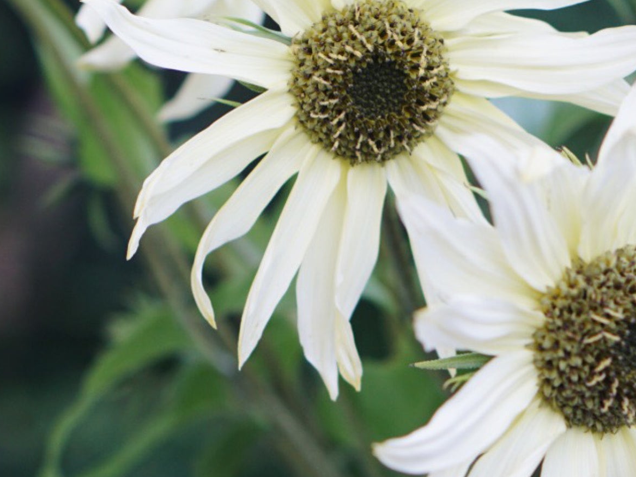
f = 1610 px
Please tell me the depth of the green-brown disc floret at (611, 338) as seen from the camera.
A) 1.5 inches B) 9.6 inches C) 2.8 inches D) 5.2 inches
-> B) 9.6 inches
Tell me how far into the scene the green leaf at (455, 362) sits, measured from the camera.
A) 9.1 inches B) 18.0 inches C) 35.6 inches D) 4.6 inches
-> A) 9.1 inches
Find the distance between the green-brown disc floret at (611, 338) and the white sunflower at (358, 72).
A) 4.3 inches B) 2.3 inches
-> B) 2.3 inches
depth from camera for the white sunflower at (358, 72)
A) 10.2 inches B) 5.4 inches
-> A) 10.2 inches
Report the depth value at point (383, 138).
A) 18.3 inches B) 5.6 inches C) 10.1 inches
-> C) 10.1 inches
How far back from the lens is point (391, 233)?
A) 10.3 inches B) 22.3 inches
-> A) 10.3 inches
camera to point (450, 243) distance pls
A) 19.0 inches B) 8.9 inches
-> B) 8.9 inches
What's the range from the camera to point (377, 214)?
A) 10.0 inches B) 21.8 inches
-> A) 10.0 inches
